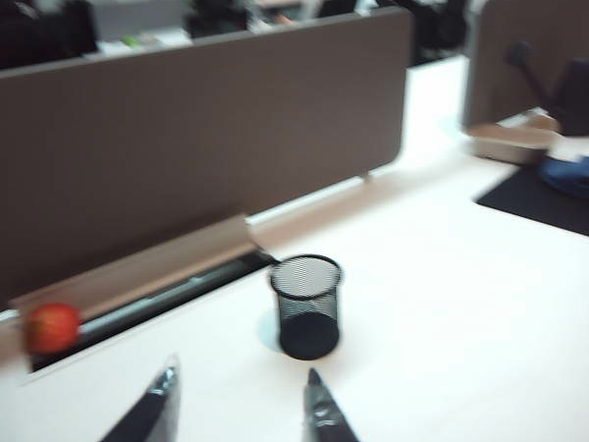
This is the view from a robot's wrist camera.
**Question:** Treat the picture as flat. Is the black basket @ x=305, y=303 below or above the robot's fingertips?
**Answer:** above

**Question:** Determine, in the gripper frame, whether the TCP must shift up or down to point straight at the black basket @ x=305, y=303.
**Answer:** down

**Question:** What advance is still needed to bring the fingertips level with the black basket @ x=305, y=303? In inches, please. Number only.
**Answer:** 12.8

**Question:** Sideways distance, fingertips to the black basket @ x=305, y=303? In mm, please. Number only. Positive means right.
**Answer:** 32

